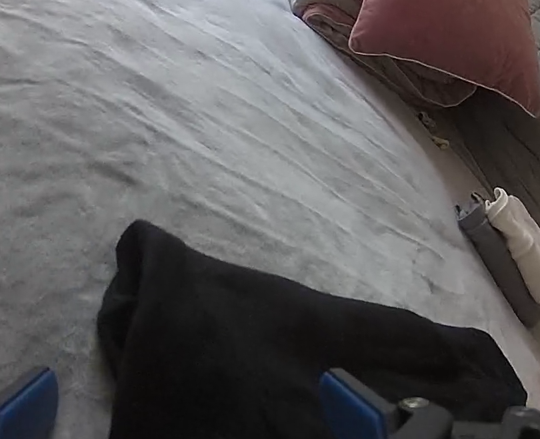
What's the z-distance of the spot at pixel 135,355 from the camera?
The spot at pixel 135,355 sits about 0.153 metres away.

What's the z-distance of the spot at pixel 57,349 from the camera?
The spot at pixel 57,349 sits about 0.151 metres away.

What's the z-distance of the spot at pixel 26,271 from the camera?
The spot at pixel 26,271 sits about 0.162 metres away.

What's the z-distance of the spot at pixel 471,131 from the camera?
The spot at pixel 471,131 sits about 1.147 metres away.

What's the z-distance of the spot at pixel 226,163 from the camera?
The spot at pixel 226,163 sits about 0.326 metres away.

What's the z-distance of the spot at pixel 101,203 from the camera?
The spot at pixel 101,203 sits about 0.215 metres away.

